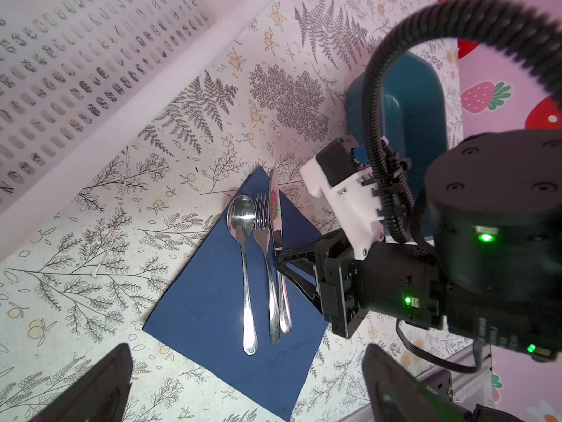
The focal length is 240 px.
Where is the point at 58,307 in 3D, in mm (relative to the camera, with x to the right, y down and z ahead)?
(-179, 72, 163)

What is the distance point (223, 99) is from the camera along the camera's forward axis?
0.26 metres

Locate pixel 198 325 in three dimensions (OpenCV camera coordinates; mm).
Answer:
(-84, 108, 224)

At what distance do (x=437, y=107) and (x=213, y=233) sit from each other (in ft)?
1.31

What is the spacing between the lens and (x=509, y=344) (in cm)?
15.1

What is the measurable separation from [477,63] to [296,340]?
748 millimetres

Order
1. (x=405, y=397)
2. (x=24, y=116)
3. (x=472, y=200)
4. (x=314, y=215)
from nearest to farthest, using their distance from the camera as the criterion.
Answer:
1. (x=405, y=397)
2. (x=472, y=200)
3. (x=24, y=116)
4. (x=314, y=215)

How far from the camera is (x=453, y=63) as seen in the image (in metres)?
0.61

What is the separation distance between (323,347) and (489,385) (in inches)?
21.42

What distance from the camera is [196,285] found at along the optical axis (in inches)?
8.86

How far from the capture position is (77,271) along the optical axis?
0.565ft

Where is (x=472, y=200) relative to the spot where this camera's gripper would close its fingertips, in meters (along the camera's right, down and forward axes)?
(0.099, -0.059, 0.029)

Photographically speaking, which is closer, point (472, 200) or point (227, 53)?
point (472, 200)

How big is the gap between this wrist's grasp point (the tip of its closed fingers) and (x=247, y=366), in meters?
0.20

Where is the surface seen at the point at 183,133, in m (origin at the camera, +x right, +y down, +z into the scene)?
(-0.101, -0.074, 0.234)

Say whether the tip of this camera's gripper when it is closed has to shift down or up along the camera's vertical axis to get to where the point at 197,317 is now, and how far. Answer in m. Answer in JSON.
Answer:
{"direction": "down", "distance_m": 0.046}

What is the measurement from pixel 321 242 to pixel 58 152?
0.23 meters

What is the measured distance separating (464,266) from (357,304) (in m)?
0.10

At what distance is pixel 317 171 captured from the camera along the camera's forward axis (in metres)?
0.21

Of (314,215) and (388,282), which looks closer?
(388,282)

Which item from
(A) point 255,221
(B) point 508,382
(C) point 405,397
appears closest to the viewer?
(C) point 405,397

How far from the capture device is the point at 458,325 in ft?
0.54

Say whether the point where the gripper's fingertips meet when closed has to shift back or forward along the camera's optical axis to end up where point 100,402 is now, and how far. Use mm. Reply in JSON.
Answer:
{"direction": "back", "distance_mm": 27}

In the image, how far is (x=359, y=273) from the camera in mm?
204

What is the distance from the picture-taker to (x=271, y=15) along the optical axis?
0.31 meters

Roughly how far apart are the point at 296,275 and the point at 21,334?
240 mm

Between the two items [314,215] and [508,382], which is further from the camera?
[508,382]
